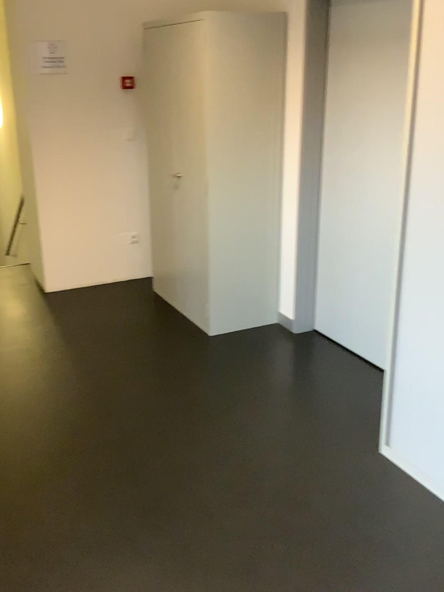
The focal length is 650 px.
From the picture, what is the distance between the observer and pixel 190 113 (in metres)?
3.81

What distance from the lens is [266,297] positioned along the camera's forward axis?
425 centimetres

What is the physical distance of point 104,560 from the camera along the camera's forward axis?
223 cm

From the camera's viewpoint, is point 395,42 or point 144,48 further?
point 144,48

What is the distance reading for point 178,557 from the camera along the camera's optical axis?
2.26 metres

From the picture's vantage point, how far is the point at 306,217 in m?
3.94

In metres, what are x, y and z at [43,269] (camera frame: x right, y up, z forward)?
(-1.33, 0.20, 4.82)

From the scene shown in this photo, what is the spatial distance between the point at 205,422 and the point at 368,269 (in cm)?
127

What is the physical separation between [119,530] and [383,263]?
6.33ft

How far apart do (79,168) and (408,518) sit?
3367 millimetres

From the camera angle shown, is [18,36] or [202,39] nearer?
[202,39]

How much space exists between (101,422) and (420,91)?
2.00 m

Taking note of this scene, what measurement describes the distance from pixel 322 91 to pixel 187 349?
1694 millimetres

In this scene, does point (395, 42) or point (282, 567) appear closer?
point (282, 567)

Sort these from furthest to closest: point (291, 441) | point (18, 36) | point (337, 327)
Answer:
point (18, 36), point (337, 327), point (291, 441)

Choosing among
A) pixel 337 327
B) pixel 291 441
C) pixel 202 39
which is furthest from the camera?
pixel 337 327

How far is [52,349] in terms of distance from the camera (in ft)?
12.8

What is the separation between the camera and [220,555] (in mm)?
2278

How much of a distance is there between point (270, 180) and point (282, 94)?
1.67ft

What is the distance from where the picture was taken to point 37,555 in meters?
2.25

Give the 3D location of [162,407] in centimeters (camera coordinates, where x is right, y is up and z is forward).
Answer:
(-29, -55, 325)

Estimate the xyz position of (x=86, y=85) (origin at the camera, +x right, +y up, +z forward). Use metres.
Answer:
(-0.98, 1.51, 4.60)

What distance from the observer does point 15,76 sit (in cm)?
445
